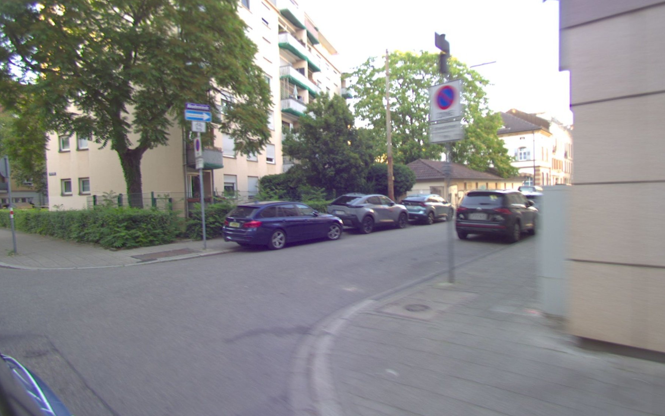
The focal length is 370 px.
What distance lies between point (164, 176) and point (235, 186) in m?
5.58

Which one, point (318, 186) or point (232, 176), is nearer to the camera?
point (318, 186)

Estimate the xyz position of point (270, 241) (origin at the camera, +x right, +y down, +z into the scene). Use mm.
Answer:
(-1858, 967, 11083)

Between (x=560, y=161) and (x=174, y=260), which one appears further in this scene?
(x=560, y=161)

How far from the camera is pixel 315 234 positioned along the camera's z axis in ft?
41.3

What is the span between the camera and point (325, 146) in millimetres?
20447

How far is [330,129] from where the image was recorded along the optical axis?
2010cm

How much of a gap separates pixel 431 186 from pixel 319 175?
37.5 feet

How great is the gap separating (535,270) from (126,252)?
10.9 metres

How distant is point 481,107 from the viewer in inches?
220

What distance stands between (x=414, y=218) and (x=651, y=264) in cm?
1608

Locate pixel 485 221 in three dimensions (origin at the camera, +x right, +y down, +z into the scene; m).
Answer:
(4.60, 0.41, 11.22)

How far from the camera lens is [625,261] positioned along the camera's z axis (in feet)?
10.1

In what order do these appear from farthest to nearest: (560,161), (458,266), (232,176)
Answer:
(560,161)
(232,176)
(458,266)

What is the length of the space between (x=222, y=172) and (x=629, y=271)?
23.8 metres

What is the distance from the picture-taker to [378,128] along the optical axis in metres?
41.5

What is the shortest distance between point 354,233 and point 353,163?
203 inches

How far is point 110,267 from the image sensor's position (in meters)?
9.56

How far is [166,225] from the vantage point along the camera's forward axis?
12.7 metres

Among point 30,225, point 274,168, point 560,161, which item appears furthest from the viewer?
point 560,161

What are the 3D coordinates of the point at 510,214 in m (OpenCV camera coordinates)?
(5.26, 0.20, 11.02)

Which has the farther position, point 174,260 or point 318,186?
point 318,186

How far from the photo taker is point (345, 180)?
20862 mm
